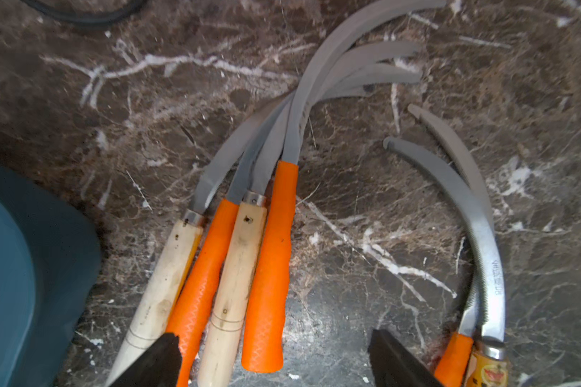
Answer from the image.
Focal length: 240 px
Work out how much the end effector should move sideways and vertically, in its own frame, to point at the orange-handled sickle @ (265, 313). left 0.8 cm and down 5.3 cm
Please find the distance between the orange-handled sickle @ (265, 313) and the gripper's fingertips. around 8.1 cm
